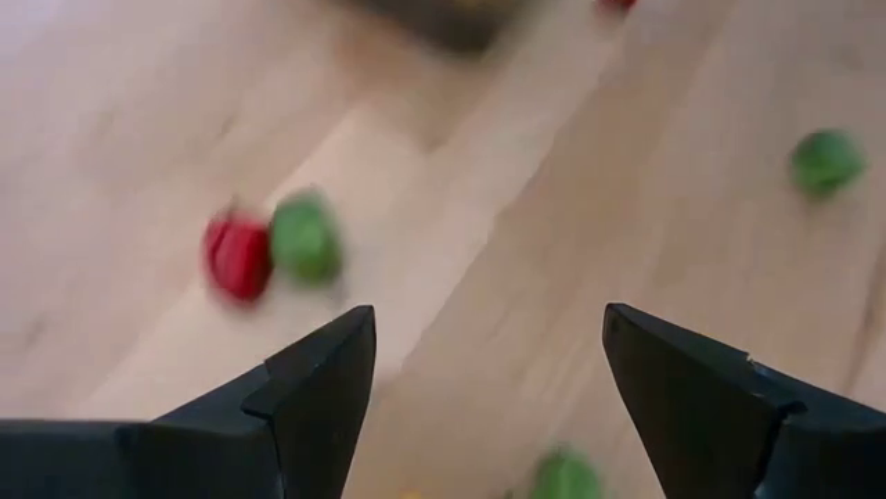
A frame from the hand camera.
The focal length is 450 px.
**From the hand camera, give the red pepper near (236, 237)'s vertical offset from the gripper centerline. [centimetres]**
0.2 up

**For the red pepper near (236, 237), what's the left/right correction for the gripper, in centimetres?**
9.2 to the left

**Along the approach axis only, how far from the fingertips to the red pepper near (236, 237), in centimetres?**
6.8

